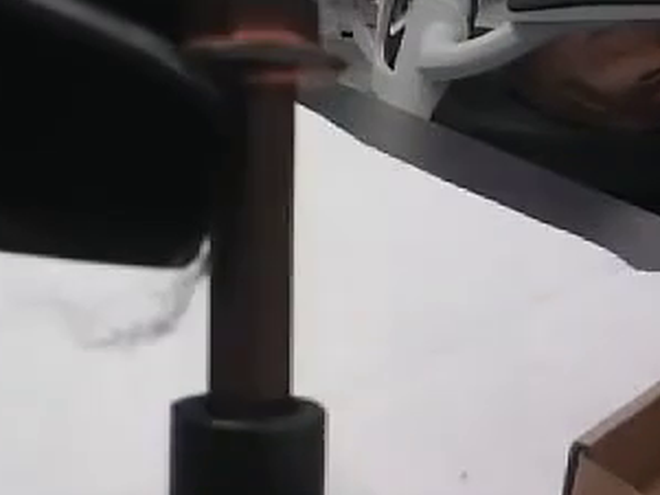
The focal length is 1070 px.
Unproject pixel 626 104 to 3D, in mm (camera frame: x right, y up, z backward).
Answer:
(411, 199, -1552)

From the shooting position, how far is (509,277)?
0.568m

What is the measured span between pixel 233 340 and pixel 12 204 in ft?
0.091

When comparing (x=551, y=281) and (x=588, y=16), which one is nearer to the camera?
(x=551, y=281)

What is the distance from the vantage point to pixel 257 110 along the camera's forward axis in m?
0.113

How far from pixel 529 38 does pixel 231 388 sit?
1374 millimetres

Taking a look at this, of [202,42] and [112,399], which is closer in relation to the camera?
[202,42]

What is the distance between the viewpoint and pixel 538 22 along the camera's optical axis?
1.409 m

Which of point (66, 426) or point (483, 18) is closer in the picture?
point (66, 426)

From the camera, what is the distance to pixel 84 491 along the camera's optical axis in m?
0.400

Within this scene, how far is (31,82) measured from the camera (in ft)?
0.353

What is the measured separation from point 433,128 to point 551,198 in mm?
123

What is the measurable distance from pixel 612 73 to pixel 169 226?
59.07 inches

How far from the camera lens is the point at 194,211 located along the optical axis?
11.2cm

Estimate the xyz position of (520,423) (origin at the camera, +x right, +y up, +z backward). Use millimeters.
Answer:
(80, -74, -455)

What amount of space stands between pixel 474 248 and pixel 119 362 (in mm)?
217

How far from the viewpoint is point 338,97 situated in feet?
2.612

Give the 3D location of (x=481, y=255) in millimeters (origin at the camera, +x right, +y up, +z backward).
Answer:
(82, -4, -589)

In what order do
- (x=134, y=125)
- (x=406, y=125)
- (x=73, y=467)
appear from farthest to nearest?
(x=406, y=125) > (x=73, y=467) > (x=134, y=125)

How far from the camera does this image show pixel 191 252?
0.376 feet

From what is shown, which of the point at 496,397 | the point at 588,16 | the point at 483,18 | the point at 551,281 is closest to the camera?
the point at 496,397

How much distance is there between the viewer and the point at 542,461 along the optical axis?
434 millimetres
